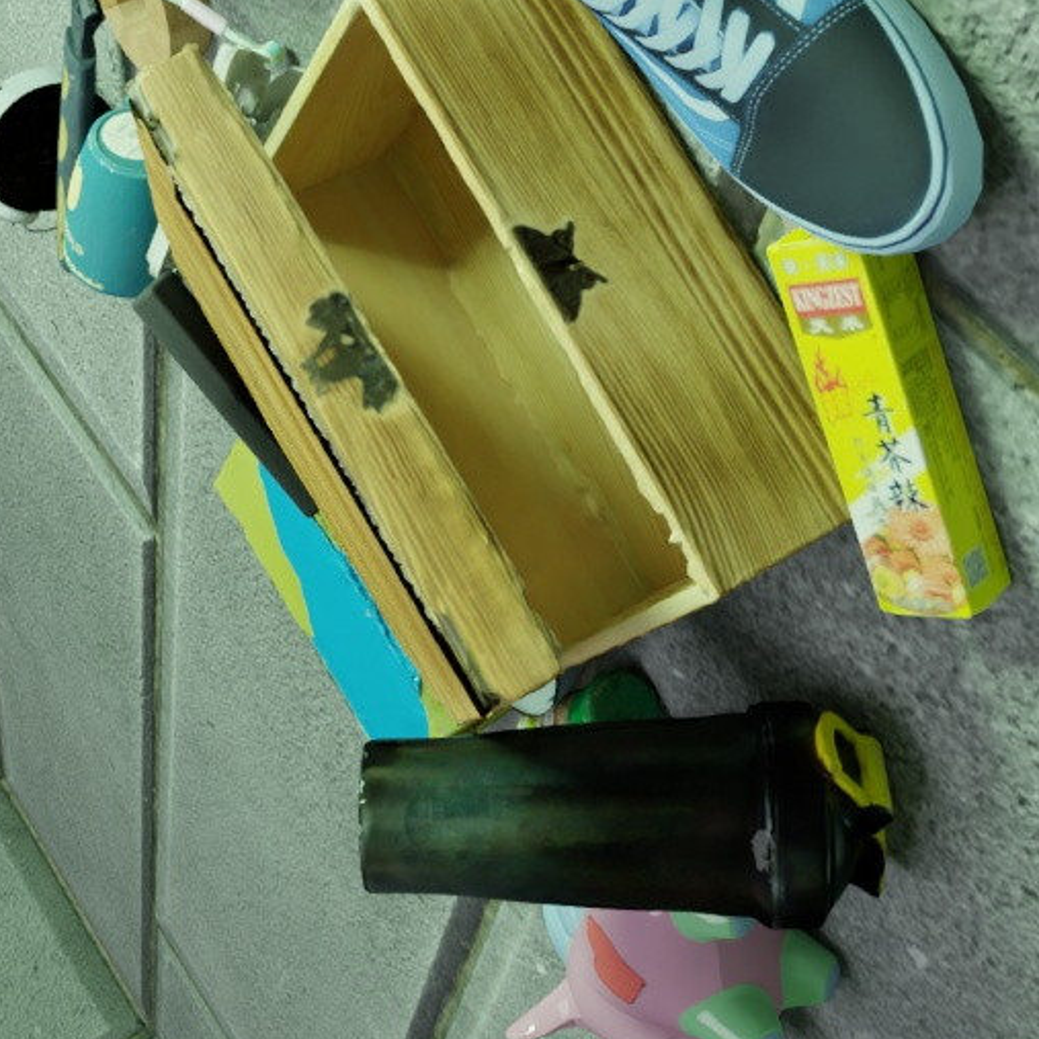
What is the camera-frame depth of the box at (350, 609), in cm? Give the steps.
Edges: (232, 445), (426, 737)
Actual span parallel to the image plane ~ 20.8 cm
Apparent span = sqrt((426 - 232)**2 + (737 - 445)**2) = 351 px
Focal length ~ 1880 px
Depth = focal length * actual span / apparent span = 1880 * 20.8 / 351 = 111.4 cm
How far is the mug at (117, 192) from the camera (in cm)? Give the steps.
Edges: (95, 119), (136, 298)
Actual span parallel to the image plane ~ 11.6 cm
Apparent span = sqrt((136 - 95)**2 + (298 - 119)**2) = 184 px
Depth = focal length * actual span / apparent span = 1880 * 11.6 / 184 = 118.5 cm
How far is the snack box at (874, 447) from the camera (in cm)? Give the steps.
Edges: (832, 244), (957, 618)
Actual span parallel to the image plane ~ 14.1 cm
Apparent span = sqrt((957 - 832)**2 + (618 - 244)**2) = 394 px
Depth = focal length * actual span / apparent span = 1880 * 14.1 / 394 = 67.3 cm
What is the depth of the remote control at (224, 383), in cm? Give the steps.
Edges: (157, 277), (304, 516)
Actual span parallel to the image plane ~ 13.6 cm
Apparent span = sqrt((304 - 157)**2 + (516 - 277)**2) = 281 px
Depth = focal length * actual span / apparent span = 1880 * 13.6 / 281 = 91.0 cm
